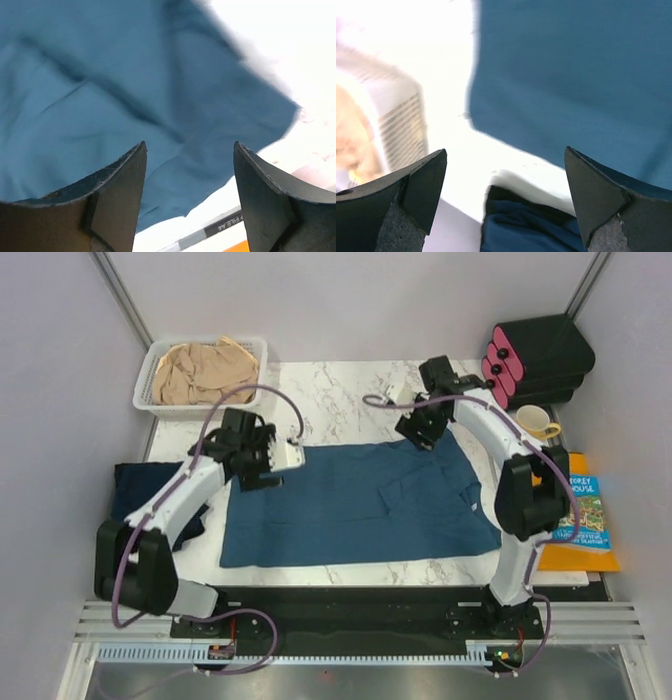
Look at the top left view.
Q: lateral offset of the teal shirt near (109, 73) from the end effector's fingertips. [mm] Roughly is fine. Answer in JSON. Use signs: + is right.
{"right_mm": -72}
Moving forward 160 millimeters along where it's aimed, does the hand stay short of the teal shirt near (109, 73)? Answer in JSON.
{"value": false}
